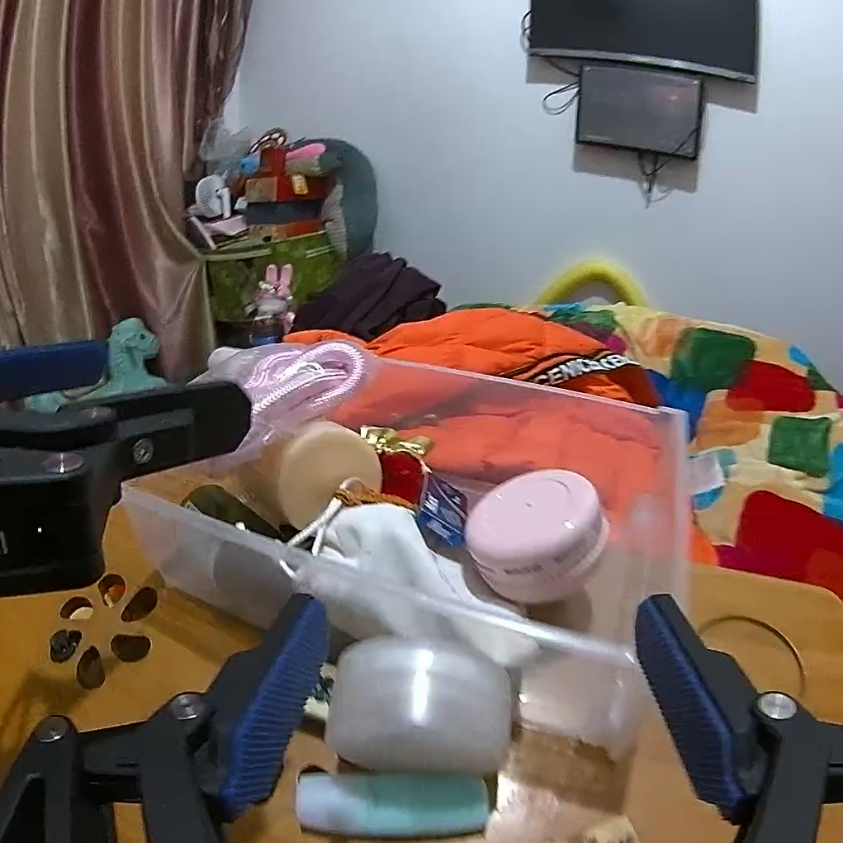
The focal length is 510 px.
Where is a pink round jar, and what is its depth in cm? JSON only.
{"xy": [541, 537], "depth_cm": 20.3}
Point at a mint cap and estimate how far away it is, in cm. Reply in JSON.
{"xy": [396, 806], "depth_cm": 15.4}
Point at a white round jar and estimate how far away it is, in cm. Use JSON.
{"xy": [421, 707], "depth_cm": 14.2}
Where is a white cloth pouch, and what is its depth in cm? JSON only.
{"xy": [388, 562], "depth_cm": 18.7}
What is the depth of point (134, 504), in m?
0.193
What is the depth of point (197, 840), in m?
0.046
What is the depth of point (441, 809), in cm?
15.5
